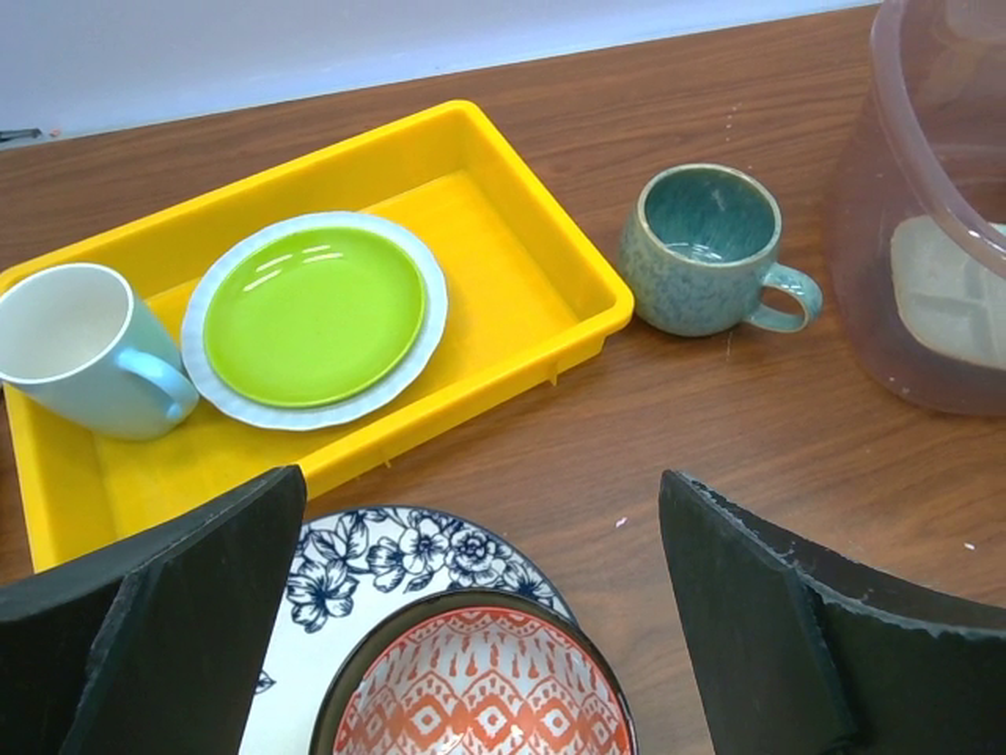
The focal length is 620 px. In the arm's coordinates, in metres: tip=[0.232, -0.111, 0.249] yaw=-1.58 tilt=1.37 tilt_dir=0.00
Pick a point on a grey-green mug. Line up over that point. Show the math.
Grey-green mug: pixel (703, 227)
Going straight down, the gripper lands at: (505, 597)
Gap right in the image ≈ 0.148 m
Gap up in the image ≈ 0.284 m
Image right, in the arm's axes = (cos(yaw), sin(yaw)) = (cos(-1.58), sin(-1.58)) = (-0.009, -1.000)
Image up, in the arm's axes = (-sin(yaw), cos(yaw)) = (1.000, -0.009)
Move = gap right × image right + gap up × image up = 0.148 × (-0.009, -1.000) + 0.284 × (1.000, -0.009) = (0.283, -0.151) m
New position = tip + move = (0.232, -0.111) + (0.283, -0.151) = (0.515, -0.262) m
Distance to move = √(0.283² + (-0.151)²) = 0.321 m
Lined up before moving (within 0.02 m)? 0.321 ≥ 0.02, so no
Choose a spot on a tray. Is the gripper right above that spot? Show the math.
Tray: pixel (539, 299)
Going straight down, the gripper lands at: (505, 597)
Gap right in the image ≈ 0.022 m
Gap up in the image ≈ 0.236 m
Image right, in the arm's axes = (cos(yaw), sin(yaw)) = (cos(-1.58), sin(-1.58)) = (-0.009, -1.000)
Image up, in the arm's axes = (-sin(yaw), cos(yaw)) = (1.000, -0.009)
Move = gap right × image right + gap up × image up = 0.022 × (-0.009, -1.000) + 0.236 × (1.000, -0.009) = (0.236, -0.024) m
New position = tip + move = (0.232, -0.111) + (0.236, -0.024) = (0.468, -0.135) m
Distance to move = √(0.236² + (-0.024)²) = 0.237 m
Lined up (within 0.02 m)? 0.237 ≥ 0.02, so no
